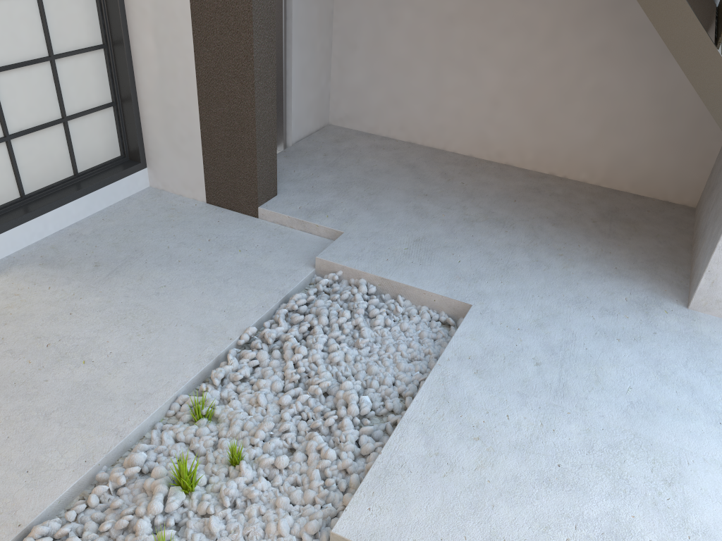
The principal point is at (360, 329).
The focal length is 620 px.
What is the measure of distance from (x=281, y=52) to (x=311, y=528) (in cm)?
275

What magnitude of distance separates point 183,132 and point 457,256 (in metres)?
1.44

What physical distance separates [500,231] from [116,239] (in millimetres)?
1782

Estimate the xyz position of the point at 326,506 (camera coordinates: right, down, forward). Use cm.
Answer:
(-9, 49, 173)

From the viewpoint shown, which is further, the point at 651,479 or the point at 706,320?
the point at 706,320

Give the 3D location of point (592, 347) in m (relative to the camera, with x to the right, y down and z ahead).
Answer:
(0.85, 0.07, 2.28)

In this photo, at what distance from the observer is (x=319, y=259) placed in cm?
267

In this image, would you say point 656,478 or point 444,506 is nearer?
point 444,506

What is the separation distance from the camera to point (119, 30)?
9.20 ft

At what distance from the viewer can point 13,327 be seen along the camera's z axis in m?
2.23

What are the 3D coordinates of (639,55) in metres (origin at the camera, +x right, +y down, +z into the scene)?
(1.41, -1.39, 3.15)

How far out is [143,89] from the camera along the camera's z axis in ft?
9.71

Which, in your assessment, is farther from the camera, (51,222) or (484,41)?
(484,41)

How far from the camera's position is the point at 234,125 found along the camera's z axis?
2.84m

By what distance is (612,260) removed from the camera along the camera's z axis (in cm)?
284

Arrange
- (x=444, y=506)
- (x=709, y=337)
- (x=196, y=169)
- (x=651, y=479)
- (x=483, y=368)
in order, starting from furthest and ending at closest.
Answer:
(x=196, y=169), (x=709, y=337), (x=483, y=368), (x=651, y=479), (x=444, y=506)

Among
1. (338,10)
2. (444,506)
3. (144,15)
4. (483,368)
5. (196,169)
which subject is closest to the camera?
(444,506)

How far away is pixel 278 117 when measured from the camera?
3.66 metres

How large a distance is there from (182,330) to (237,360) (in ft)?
0.86

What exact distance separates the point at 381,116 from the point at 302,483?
2.80 metres

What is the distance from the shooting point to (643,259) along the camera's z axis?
9.40 ft

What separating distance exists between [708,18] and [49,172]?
3147mm

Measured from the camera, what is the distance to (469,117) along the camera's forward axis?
3.68m
